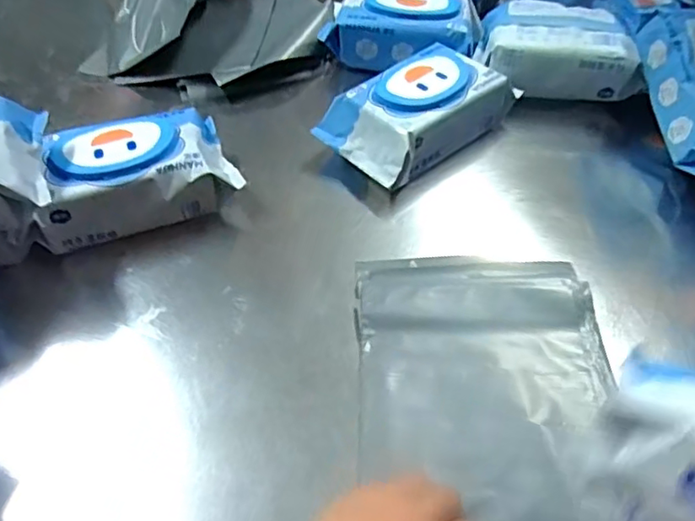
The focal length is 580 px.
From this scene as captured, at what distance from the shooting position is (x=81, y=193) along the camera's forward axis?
1.652 feet

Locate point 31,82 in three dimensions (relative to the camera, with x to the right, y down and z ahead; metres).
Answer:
(-0.384, -0.217, 0.710)

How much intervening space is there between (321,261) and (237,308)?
0.287ft

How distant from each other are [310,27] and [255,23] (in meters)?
0.084

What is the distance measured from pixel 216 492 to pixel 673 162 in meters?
0.532

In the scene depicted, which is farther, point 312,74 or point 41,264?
point 312,74

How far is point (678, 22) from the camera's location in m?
0.577

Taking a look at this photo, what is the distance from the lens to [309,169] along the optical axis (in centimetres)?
62.7

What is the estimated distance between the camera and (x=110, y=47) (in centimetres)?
74.6

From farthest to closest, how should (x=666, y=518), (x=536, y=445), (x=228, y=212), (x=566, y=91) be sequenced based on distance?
(x=566, y=91)
(x=228, y=212)
(x=536, y=445)
(x=666, y=518)

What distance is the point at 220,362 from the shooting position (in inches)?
18.55

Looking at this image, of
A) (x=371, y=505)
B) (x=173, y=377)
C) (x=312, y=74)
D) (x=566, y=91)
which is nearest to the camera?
(x=371, y=505)

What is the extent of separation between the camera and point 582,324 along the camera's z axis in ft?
1.563

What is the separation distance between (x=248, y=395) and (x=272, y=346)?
46 millimetres

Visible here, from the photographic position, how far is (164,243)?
0.556m

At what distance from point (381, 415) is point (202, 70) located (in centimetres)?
47.5

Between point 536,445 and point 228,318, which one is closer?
point 536,445

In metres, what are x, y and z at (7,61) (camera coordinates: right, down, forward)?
(-0.429, -0.251, 0.735)

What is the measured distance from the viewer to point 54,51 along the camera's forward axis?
736 mm

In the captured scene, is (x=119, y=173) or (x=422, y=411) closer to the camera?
(x=422, y=411)

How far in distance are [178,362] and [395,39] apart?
43.5 centimetres

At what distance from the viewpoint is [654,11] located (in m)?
0.598

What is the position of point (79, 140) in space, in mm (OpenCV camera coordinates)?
(-243, -109, 530)
